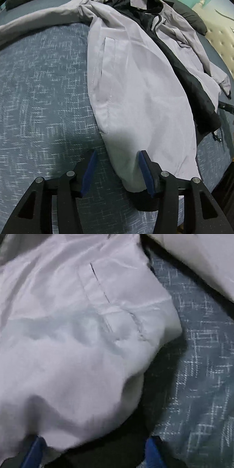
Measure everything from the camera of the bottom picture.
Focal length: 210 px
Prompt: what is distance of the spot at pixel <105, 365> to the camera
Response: 11.1 centimetres.

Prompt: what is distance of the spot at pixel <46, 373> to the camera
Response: 10.9 centimetres.

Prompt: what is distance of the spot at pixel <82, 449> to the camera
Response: 11.9 centimetres.

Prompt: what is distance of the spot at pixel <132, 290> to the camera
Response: 16.2 centimetres.

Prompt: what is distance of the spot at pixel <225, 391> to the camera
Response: 12.6 centimetres.

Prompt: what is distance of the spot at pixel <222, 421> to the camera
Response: 11.7 centimetres.

